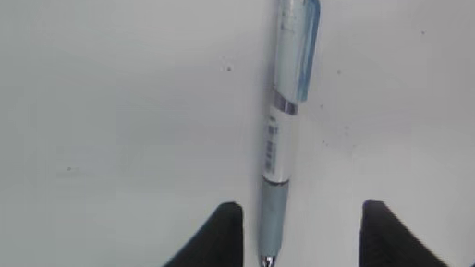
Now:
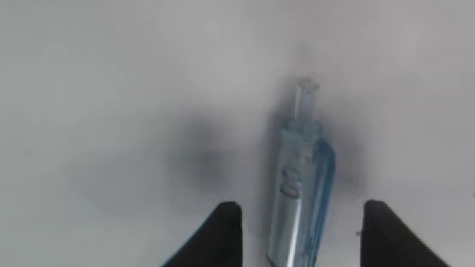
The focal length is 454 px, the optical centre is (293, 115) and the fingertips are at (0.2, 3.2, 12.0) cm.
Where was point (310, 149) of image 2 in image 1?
out of view
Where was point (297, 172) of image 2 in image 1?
[292, 12]
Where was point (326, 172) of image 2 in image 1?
[314, 15]
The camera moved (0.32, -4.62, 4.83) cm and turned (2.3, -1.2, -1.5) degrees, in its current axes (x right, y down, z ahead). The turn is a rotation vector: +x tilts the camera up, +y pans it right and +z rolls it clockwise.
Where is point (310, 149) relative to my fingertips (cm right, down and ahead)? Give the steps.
In image 1: out of view, so can't triangulate
Estimated depth: about 11.9 cm
Right of the camera = (x - centre x) * depth / focal length = (310 - 293) * 11.9 / 454 = 0.4 cm
Down from the camera = (y - centre y) * depth / focal length = (149 - 115) * 11.9 / 454 = 0.9 cm
From the fingertips = (right, down, depth) - fingertips = (0.4, 0.9, 11.9) - (0.2, 3.2, 12.0) = (0.2, -2.3, -0.1) cm
Would the fingertips close on that exact spot? no
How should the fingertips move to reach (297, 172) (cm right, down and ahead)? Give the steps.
In image 1: (292, 12)
Lens distortion: small
Corrected for the turn = (292, 12) rotated by (-2.3, 1.2, 1.5) degrees = (304, 31)
Disparity in y = 31 - 172 = -141 px
Pixels from centre = 31 - 115 = -84 px
Depth = (focal length * move down - pixels from centre * move ahead) / disparity = (454 * (-4.62) - (-84) * 4.83) / (-141) = (-2097.48 - (-405.72)) / (-141) = -1691.76 / (-141) = 12.0 cm
Right of the camera = (x - centre x) * depth / focal length = (297 - 293) * 12.0 / 454 = 0.1 cm
Down from the camera = (y - centre y) * depth / focal length = (172 - 115) * 12.0 / 454 = 1.5 cm
From the fingertips = (right, down, depth) - fingertips = (0.1, 1.5, 12.0) - (0.2, 3.2, 12.0) = (-0.1, -1.7, 0.0) cm
Would the fingertips close on that exact spot? maybe
